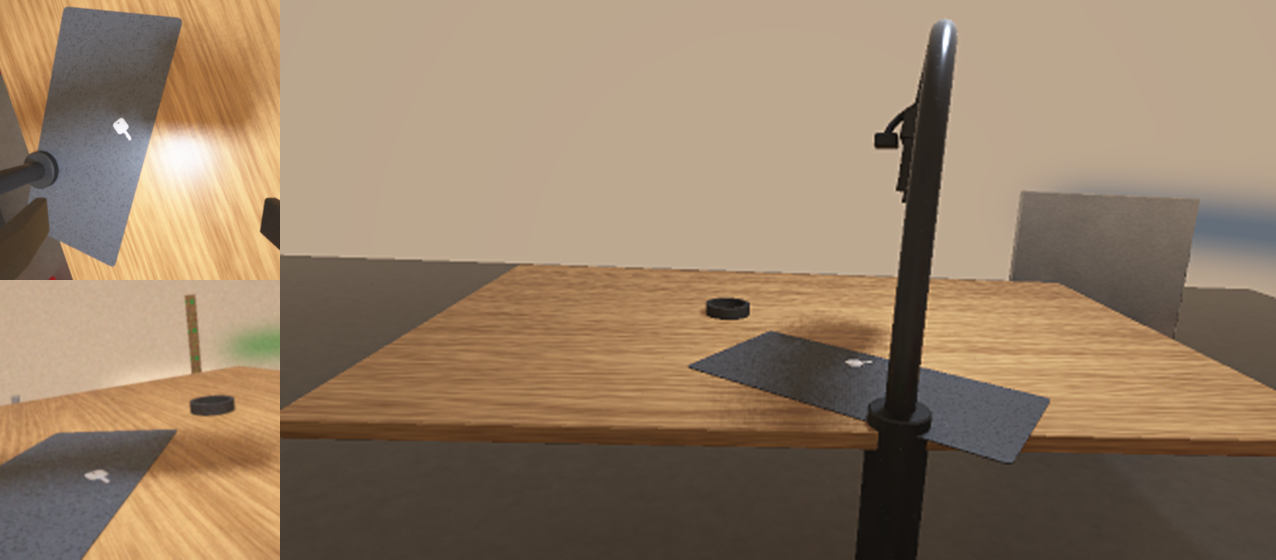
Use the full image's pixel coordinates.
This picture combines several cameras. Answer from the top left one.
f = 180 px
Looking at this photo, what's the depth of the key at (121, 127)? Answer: The camera is 381 mm from the key at (121, 127).
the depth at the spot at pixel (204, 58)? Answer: 348 mm, roughly.
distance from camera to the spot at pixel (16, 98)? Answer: 439 mm from the camera.
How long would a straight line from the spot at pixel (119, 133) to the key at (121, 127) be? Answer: They're about 14 mm apart.
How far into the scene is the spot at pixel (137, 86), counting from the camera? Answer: Its depth is about 373 mm.
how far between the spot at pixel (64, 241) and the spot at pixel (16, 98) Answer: My estimate is 376 mm.
